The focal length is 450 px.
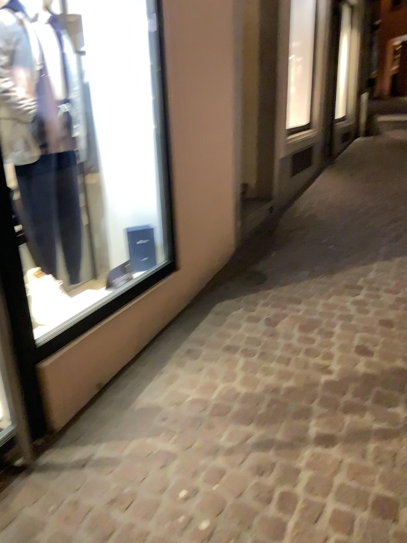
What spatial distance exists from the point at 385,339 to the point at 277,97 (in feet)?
9.41

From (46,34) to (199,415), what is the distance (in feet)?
6.48

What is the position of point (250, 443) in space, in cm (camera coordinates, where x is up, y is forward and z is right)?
(-69, 173, 18)

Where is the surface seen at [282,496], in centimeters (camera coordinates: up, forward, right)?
(-77, 151, 27)

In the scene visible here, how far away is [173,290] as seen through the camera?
2703mm

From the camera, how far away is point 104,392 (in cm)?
206

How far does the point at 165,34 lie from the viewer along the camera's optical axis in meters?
2.38

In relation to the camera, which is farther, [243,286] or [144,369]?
[243,286]

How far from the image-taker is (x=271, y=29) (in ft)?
13.8

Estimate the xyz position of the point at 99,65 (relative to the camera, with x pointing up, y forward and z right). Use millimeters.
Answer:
(1112, 2504, -574)

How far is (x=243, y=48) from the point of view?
426 centimetres

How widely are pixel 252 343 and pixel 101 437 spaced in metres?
0.95

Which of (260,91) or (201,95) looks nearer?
(201,95)

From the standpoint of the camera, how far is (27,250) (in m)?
1.75

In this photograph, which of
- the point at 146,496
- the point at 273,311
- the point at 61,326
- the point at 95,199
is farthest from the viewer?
the point at 95,199

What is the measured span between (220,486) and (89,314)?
917mm

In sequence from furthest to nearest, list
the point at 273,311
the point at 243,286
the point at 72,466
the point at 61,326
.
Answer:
the point at 243,286 > the point at 273,311 > the point at 61,326 > the point at 72,466

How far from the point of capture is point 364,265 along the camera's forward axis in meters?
3.30

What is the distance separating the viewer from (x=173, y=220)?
8.74 ft

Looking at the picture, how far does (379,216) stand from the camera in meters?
4.32

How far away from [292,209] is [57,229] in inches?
110

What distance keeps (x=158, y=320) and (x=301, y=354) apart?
31.9 inches

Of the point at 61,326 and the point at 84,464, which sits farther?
the point at 61,326
